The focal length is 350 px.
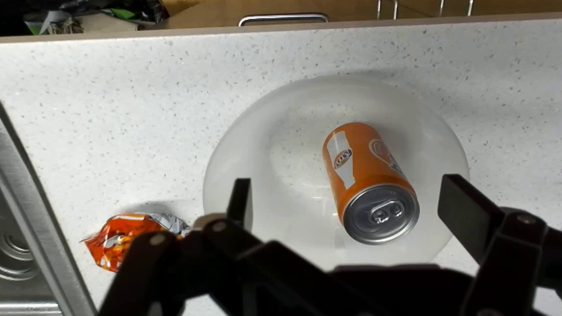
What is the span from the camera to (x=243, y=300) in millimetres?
100

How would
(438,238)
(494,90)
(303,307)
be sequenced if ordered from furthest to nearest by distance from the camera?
1. (494,90)
2. (438,238)
3. (303,307)

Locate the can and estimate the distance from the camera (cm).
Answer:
(361, 160), 26.2 cm

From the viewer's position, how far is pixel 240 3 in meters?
0.913

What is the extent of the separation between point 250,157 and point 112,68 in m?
0.145

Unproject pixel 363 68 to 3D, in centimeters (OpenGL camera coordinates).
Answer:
(7.1, 7.7, -30.1)

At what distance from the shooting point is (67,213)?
0.383 meters

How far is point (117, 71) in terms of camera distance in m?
0.304

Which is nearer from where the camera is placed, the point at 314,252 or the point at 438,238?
the point at 438,238

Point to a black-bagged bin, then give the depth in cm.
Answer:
(143, 2), 63.8 cm

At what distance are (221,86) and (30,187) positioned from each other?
0.772 ft

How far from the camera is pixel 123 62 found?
0.301 meters

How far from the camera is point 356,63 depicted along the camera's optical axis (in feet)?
0.981

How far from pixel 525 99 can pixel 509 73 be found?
0.106 ft

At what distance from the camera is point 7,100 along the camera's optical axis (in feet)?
1.049

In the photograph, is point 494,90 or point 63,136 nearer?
point 494,90

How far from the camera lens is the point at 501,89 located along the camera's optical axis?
309 millimetres

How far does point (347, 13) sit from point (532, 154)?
0.461 meters

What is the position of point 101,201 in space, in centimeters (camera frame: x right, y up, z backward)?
(-19.1, -4.6, -37.4)
